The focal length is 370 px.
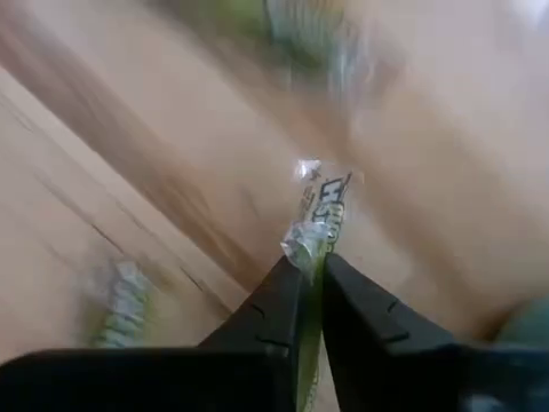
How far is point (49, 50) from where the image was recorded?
115 mm

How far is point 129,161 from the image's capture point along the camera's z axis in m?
0.119

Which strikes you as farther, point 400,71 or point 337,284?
point 400,71

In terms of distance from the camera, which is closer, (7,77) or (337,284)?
(337,284)

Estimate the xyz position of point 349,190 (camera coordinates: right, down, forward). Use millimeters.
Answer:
(25, -5, 126)

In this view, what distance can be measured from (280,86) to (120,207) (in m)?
0.065

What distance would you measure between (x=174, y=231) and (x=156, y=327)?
0.033m

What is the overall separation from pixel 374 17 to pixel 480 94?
0.045m

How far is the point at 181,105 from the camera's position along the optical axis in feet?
0.391

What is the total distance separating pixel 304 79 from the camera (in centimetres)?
12.1

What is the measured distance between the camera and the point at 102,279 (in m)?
0.122

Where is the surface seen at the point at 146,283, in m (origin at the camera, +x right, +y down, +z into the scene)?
(-0.042, 0.025, 0.123)

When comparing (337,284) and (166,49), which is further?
(166,49)

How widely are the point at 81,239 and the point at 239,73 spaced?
7.4 centimetres

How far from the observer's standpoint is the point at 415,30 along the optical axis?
0.122m

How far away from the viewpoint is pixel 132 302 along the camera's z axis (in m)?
0.120

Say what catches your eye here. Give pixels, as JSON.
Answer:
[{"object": "greenish stick candy", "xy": [323, 218]}]

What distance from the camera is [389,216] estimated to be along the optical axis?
127 millimetres
